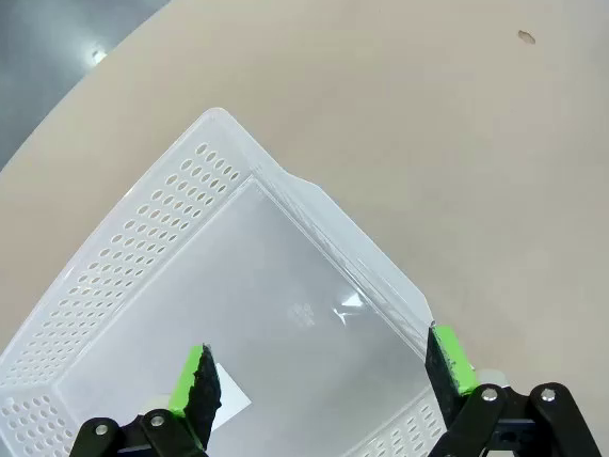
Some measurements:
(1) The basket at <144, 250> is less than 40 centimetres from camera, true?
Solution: yes
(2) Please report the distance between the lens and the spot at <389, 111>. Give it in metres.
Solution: Roughly 0.247 metres from the viewpoint.
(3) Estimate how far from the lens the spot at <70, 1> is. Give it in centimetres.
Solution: 139.8 centimetres or so.
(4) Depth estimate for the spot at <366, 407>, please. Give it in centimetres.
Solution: It's about 22.9 centimetres away.
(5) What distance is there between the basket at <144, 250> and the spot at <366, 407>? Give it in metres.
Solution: About 0.174 metres.
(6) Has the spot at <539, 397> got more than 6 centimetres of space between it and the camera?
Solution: yes
